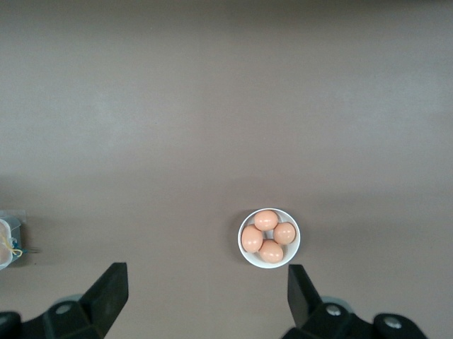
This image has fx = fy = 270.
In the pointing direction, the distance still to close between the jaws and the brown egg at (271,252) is 34.0cm.
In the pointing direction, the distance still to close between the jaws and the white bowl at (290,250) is 35.8cm.
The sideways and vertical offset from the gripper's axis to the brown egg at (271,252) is 9.6cm to the right and 13.6cm down.
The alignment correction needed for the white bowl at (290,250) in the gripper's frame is 13.7cm to the right and 14.0cm down.
